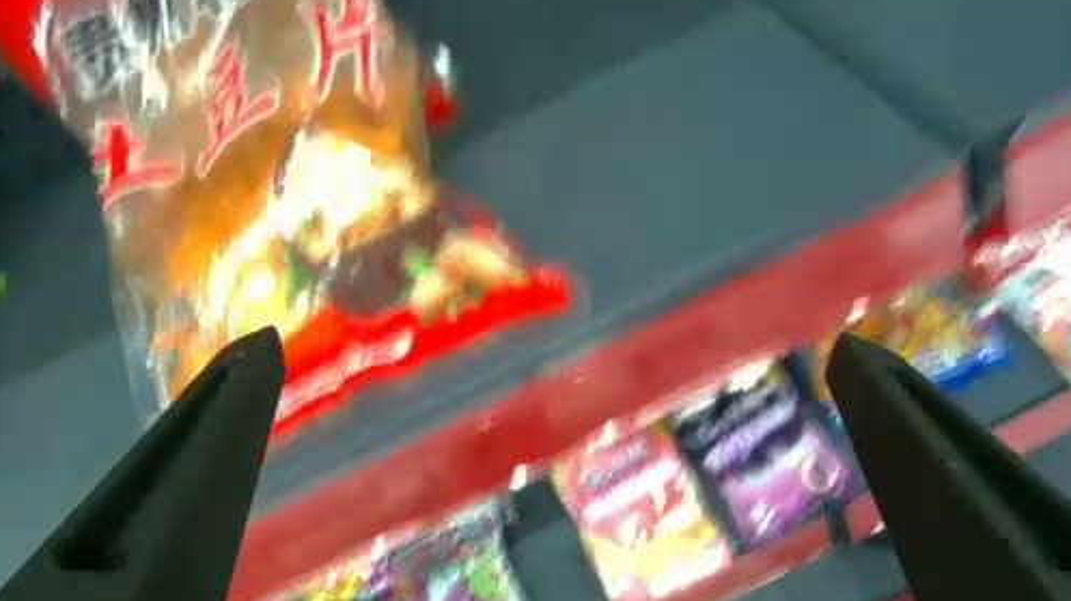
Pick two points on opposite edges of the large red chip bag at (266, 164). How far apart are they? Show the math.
Actual size ≈ 13.9 cm
Opposite edges: (110, 233), (421, 98)
Size in the image = √((421 − 110)² + (233 − 98)²) = 339 px
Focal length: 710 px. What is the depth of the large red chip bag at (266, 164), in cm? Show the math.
Distance from the camera = focal length × actual size / size in the image = 710 × 13.9 / 339 = 29.1 cm
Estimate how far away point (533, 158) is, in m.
0.334
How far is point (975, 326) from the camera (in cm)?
63.1
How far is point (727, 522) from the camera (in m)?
0.627
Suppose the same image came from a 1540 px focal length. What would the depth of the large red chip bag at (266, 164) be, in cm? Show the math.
Distance from the camera = focal length × actual size / size in the image = 1540 × 13.9 / 339 = 63.1 cm
